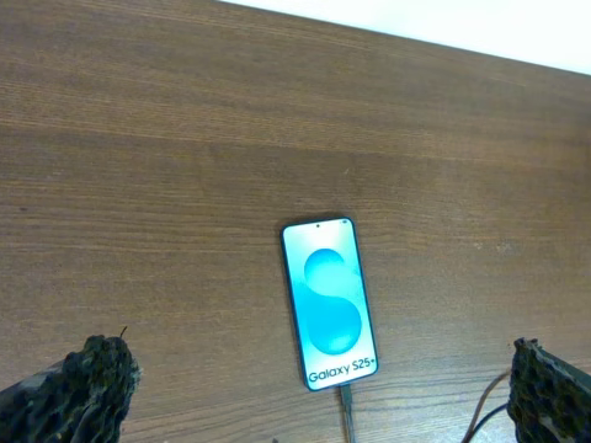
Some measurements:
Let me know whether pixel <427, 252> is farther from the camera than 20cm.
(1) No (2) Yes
(2) Yes
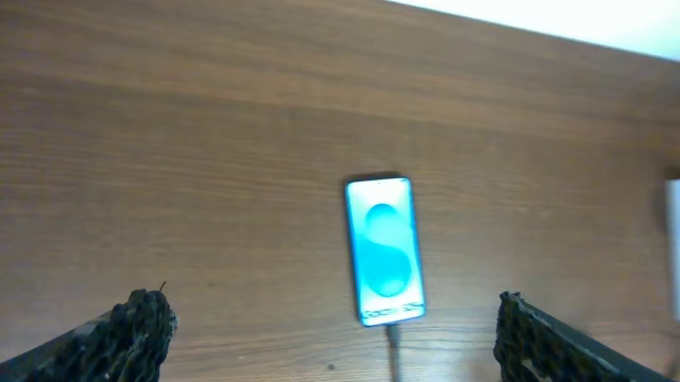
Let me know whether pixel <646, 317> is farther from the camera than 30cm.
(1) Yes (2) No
(1) Yes
